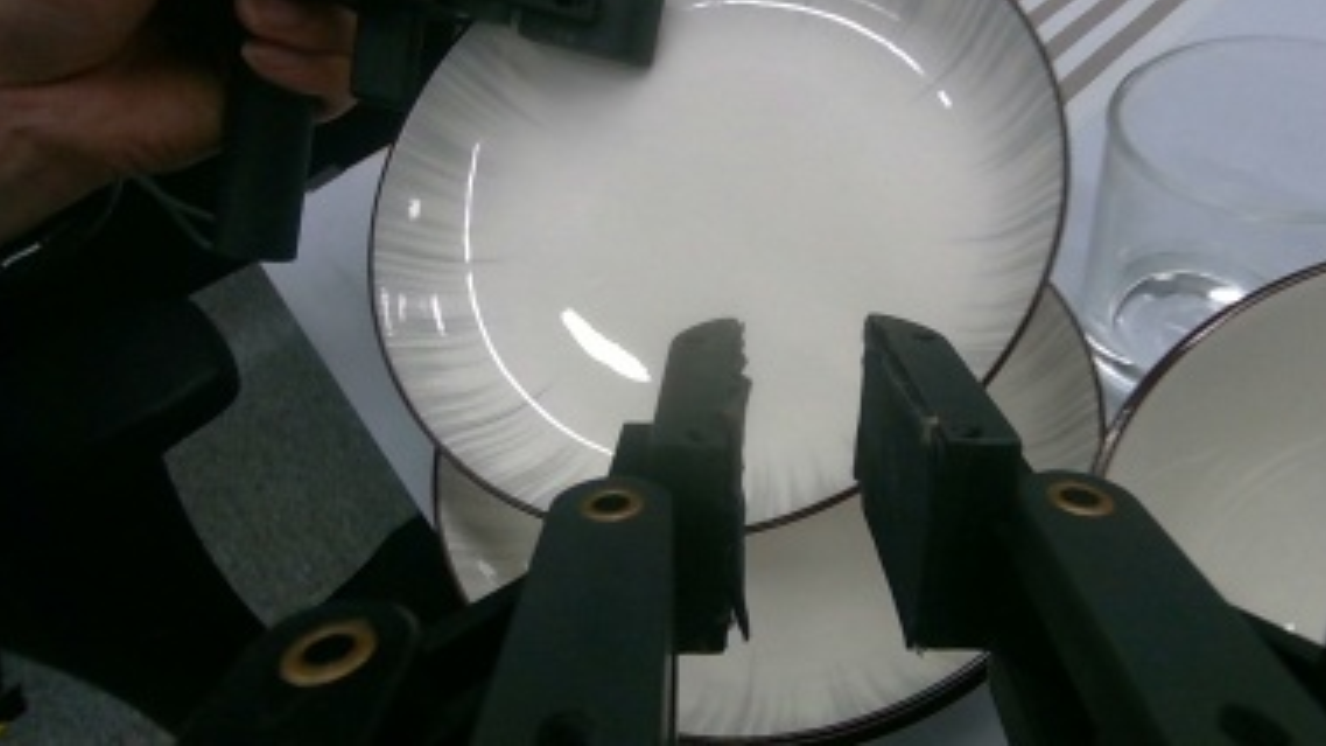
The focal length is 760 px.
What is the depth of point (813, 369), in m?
0.189
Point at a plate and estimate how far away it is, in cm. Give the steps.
Pixel: (792, 180)
Edges: (376, 215), (1061, 215)
Span in the image = 1061 - 376 = 685 px
True span ≈ 18.7 cm
Depth = focal length * true span / span in the image = 760 * 18.7 / 685 = 20.7 cm
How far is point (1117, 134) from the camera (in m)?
0.185
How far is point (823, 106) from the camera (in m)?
0.219
